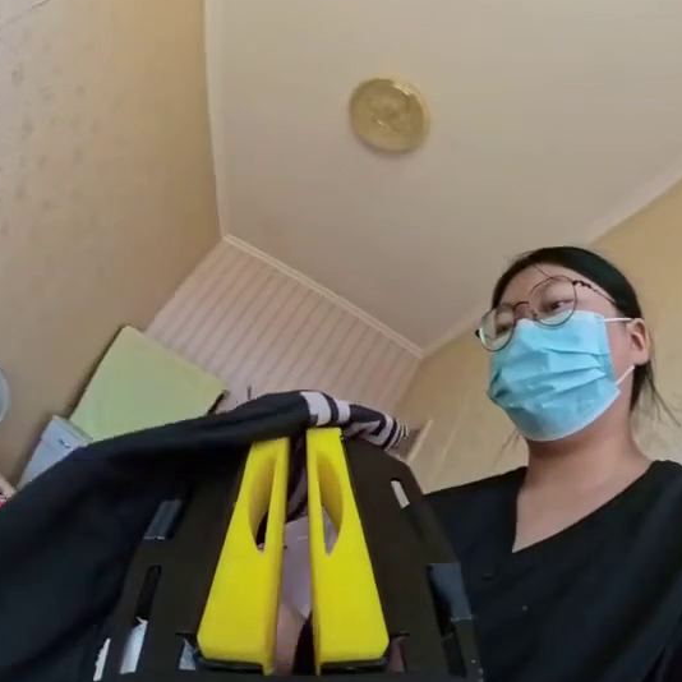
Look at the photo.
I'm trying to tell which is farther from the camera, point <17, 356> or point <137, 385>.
It's point <137, 385>.
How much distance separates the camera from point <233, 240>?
Maybe 11.8 feet.
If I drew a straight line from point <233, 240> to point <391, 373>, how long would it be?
Around 6.8 feet.
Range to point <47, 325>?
About 6.0 feet from the camera.
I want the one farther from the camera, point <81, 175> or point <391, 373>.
The more distant is point <391, 373>.
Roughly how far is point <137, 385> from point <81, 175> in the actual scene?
~5.5 feet
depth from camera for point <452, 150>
Around 6.0 feet.
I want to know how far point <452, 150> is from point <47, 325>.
8.5 feet
